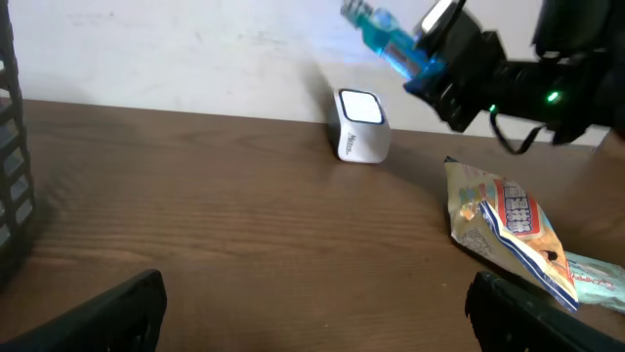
Question: Where do I need to move, side to side and up and down, to be pointing at the blue bottle? Report lengths in centimetres. Answer in JSON. Positive means right and down.
Answer: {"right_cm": 8.3, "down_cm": -6.5}

Question: Estimate how far from the lens the white scanner is. Report lengths in centimetres. Answer in JSON.
Answer: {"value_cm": 49.9}

Question: How far forward of the tool tip is the blue bottle, along the tool axis? Report lengths in centimetres. Answer in JSON.
Answer: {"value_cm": 35.4}

Question: Need depth of the crinkled snack packet from the camera. Report lengths in centimetres. Answer in JSON.
Answer: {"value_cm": 35.7}

Question: In which lateral direction, left or right, does the white scanner sit relative to the gripper? Answer in JSON.
Answer: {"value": "right"}

Question: Could you work out how far sideways the hand has to go to line up with the crinkled snack packet? Report lengths in centimetres. Answer in JSON. Use signs: + is right.
Answer: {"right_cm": 21.2}

